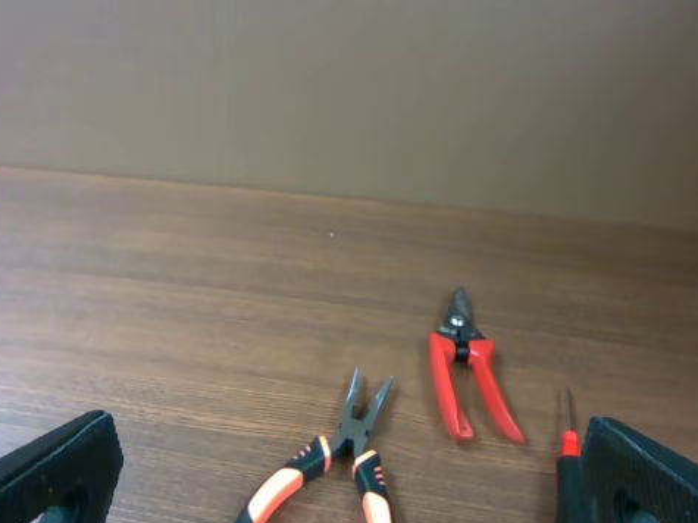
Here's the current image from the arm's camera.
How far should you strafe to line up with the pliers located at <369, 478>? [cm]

right: 1.0 cm

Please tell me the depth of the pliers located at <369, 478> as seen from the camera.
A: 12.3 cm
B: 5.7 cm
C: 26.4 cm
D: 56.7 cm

C: 26.4 cm

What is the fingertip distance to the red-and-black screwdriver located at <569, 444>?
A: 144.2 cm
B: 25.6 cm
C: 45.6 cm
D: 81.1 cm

B: 25.6 cm

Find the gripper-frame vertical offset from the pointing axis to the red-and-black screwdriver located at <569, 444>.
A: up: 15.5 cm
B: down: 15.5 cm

B: down: 15.5 cm

